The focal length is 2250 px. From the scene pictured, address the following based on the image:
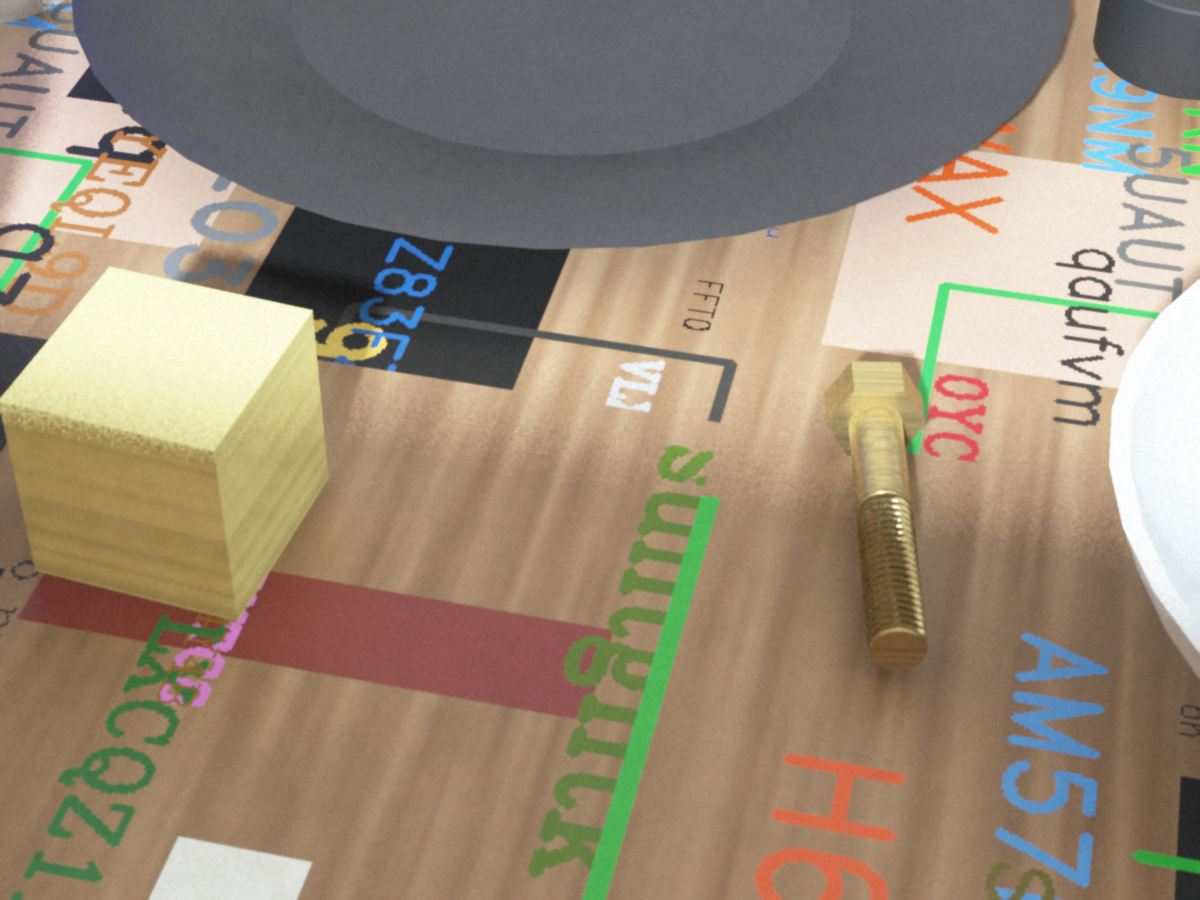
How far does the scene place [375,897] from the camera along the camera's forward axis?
1.113 ft

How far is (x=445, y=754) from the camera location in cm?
36.1

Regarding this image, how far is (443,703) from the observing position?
1.211 ft

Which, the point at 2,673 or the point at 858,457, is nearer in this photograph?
the point at 2,673

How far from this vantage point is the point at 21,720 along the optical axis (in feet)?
1.20

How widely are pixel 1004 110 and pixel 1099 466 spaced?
3.86 inches

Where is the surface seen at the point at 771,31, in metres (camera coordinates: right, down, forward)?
(0.040, -0.097, 0.522)

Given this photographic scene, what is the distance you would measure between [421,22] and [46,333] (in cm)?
13.1

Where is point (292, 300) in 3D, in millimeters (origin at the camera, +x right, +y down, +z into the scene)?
(-61, -30, 450)

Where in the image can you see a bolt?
(884,511)

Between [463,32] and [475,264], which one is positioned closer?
[475,264]

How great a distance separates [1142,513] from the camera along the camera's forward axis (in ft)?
1.15

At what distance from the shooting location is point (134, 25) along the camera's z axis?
1.653ft

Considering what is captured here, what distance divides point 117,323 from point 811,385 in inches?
5.21

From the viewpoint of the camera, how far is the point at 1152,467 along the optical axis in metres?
0.37

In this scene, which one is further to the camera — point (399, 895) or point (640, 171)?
point (640, 171)

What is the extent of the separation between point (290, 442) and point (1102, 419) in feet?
0.50

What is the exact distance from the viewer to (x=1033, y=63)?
49.2cm
